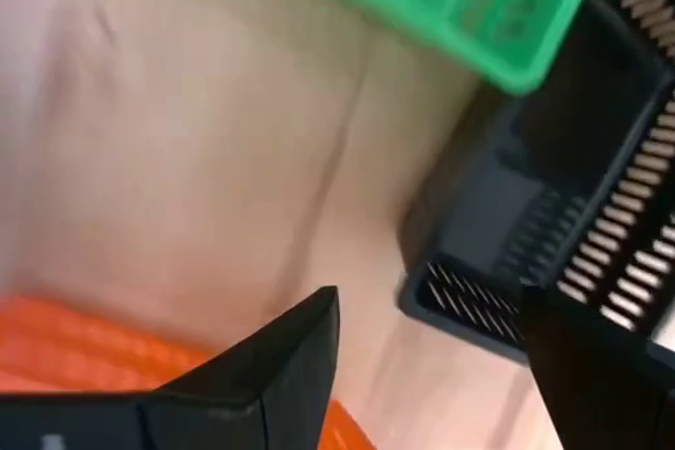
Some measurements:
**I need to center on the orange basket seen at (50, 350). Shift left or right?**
Left

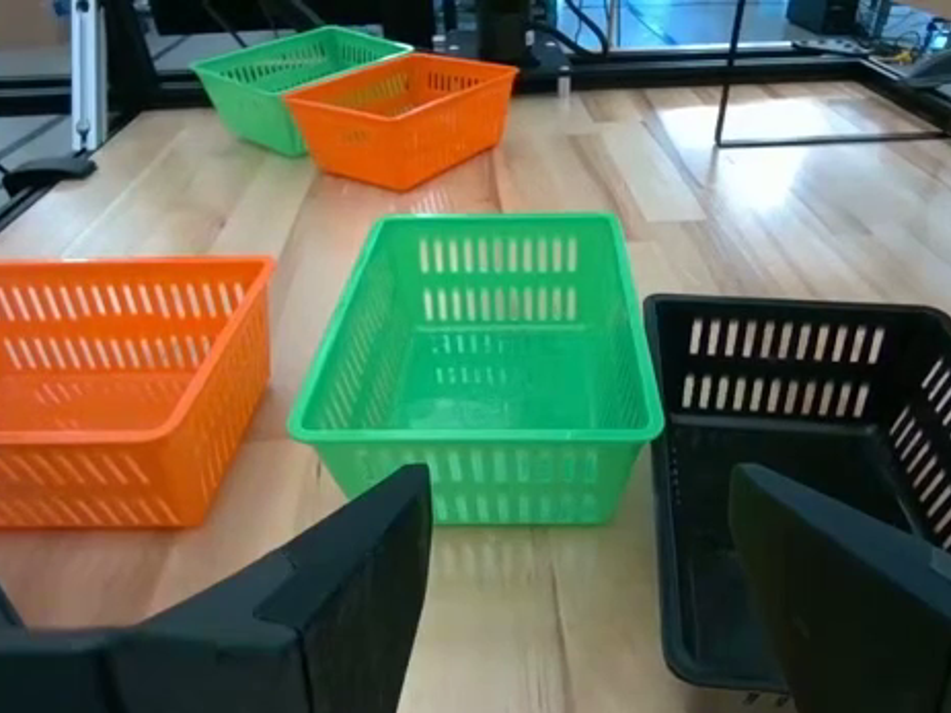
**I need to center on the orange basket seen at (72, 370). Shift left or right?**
Left

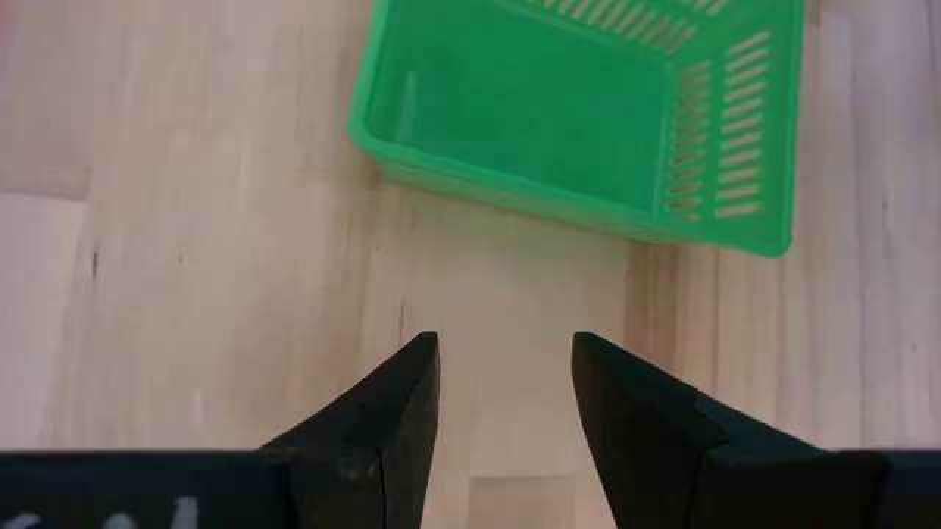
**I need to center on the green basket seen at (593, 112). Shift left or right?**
Right

